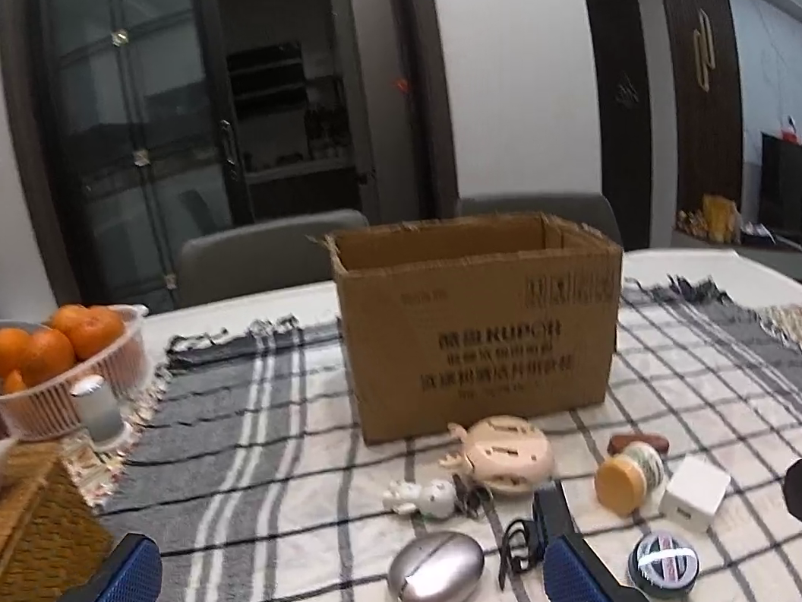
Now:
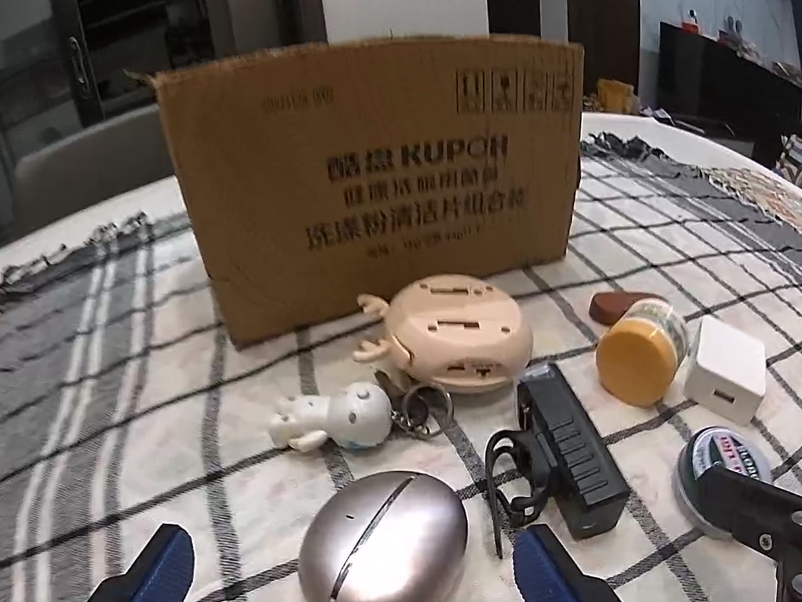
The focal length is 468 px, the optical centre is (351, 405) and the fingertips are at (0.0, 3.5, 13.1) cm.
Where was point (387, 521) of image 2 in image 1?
[439, 554]
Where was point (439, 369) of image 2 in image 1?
[489, 477]
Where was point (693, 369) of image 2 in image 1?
[664, 493]
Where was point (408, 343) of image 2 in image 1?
[473, 460]
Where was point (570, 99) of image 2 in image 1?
[610, 291]
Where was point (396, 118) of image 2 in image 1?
[485, 310]
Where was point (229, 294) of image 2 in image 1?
[366, 410]
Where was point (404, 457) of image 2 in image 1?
[459, 526]
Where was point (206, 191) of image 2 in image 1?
[361, 347]
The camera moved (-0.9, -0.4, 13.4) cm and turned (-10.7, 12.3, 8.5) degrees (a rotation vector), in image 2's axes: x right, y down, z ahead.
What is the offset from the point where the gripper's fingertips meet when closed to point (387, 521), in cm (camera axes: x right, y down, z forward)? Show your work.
Match in image 1: (439, 554)
Lens distortion: too large to triangulate
Depth: about 14.3 cm
Right of the camera = (x - centre x) * depth / focal length = (387 - 351) * 14.3 / 468 = 1.1 cm
Down from the camera = (y - centre y) * depth / focal length = (521 - 405) * 14.3 / 468 = 3.5 cm
From the fingertips = (right, down, depth) - fingertips = (1.1, 3.5, 14.3) - (0.0, 3.5, 13.1) = (1.1, 0.0, 1.2) cm
Between the fingers? maybe
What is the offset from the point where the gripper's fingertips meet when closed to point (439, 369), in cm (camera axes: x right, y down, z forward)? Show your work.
Match in image 1: (489, 477)
Lens distortion: too large to triangulate
Depth: about 19.4 cm
Right of the camera = (x - centre x) * depth / focal length = (439 - 351) * 19.4 / 468 = 3.6 cm
Down from the camera = (y - centre y) * depth / focal length = (369 - 405) * 19.4 / 468 = -1.5 cm
From the fingertips = (right, down, depth) - fingertips = (3.6, -1.5, 19.4) - (0.0, 3.5, 13.1) = (3.6, -5.0, 6.3) cm
Between the fingers? no
